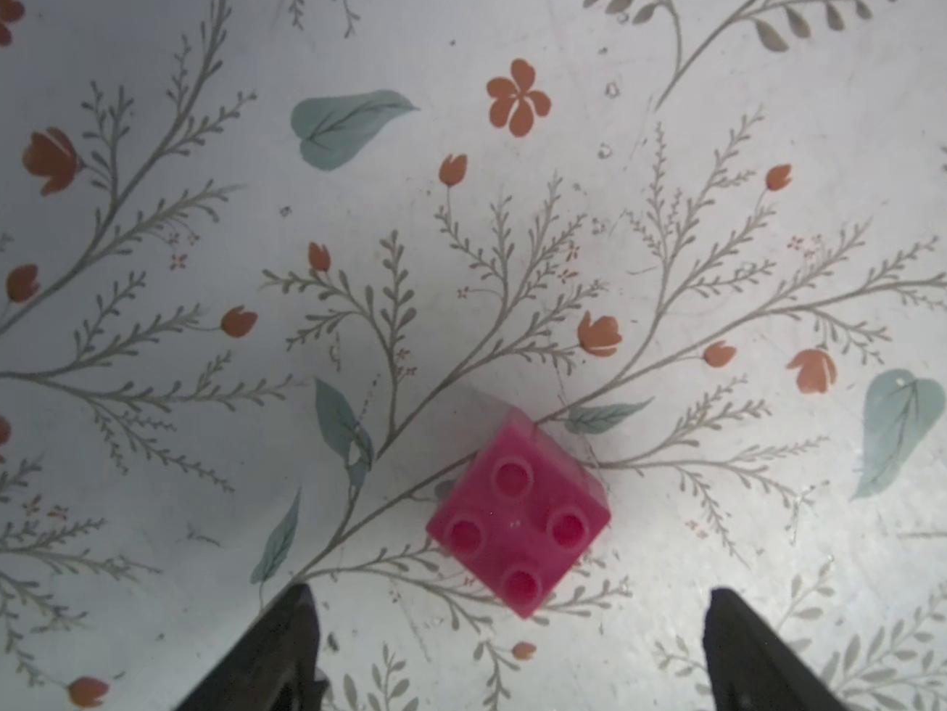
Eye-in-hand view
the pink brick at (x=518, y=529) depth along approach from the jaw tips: 1.8 centimeters.
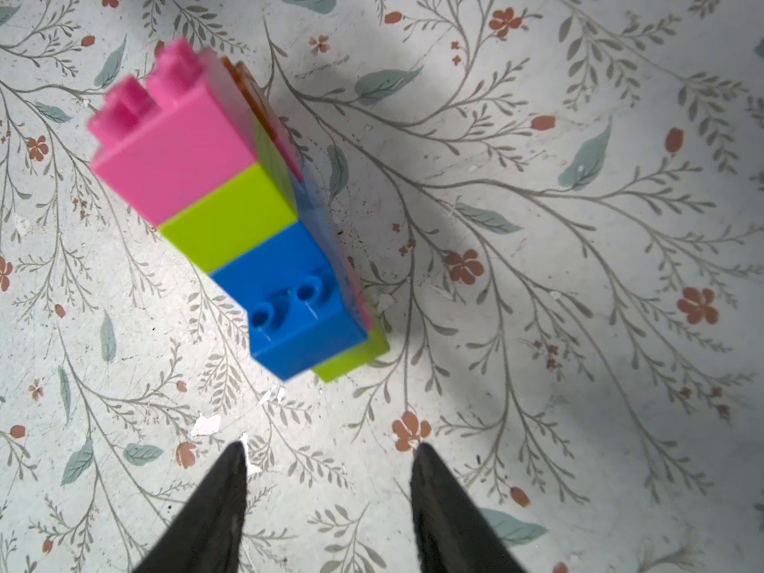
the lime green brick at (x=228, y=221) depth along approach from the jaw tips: 2.3 centimeters.
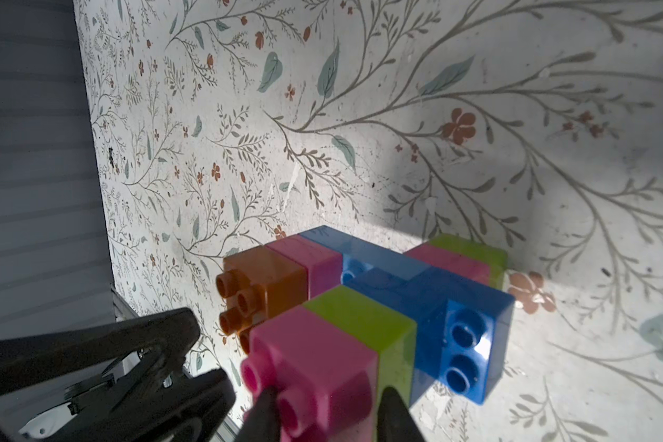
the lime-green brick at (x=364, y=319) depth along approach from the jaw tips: 1.8 centimeters.
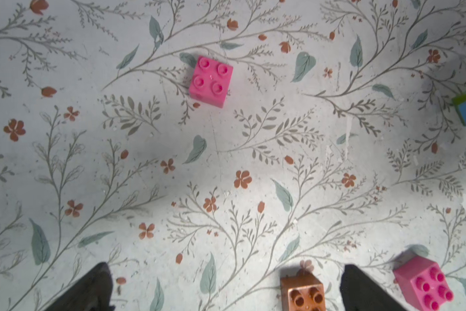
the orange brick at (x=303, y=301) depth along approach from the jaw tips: 4.6 centimeters.
